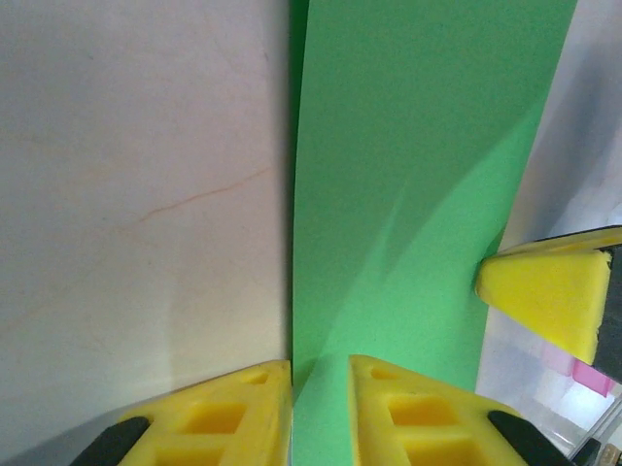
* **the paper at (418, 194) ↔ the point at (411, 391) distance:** 5.3 cm
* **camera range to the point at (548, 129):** 14.6 cm
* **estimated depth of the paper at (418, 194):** 10.4 cm
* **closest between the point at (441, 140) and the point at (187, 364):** the point at (187, 364)
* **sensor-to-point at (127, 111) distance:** 5.5 cm
